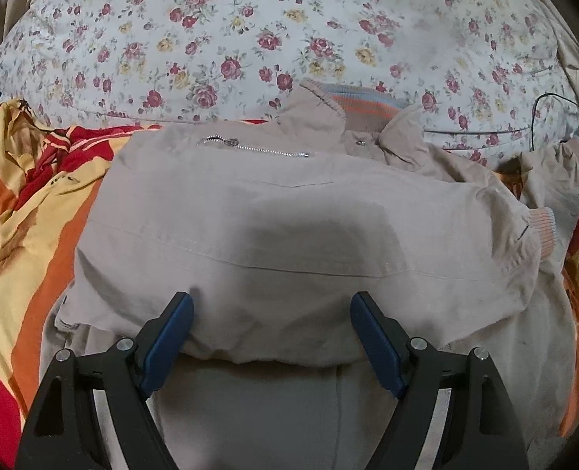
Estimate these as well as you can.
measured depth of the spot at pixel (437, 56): 22.3 centimeters
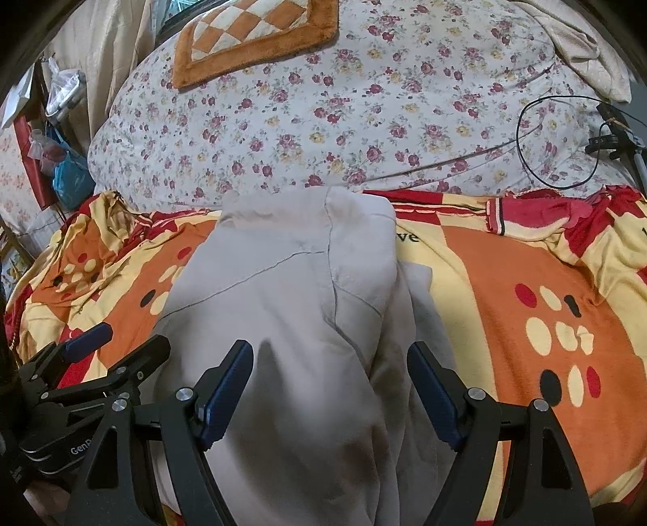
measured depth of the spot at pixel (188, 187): 46.3 centimeters
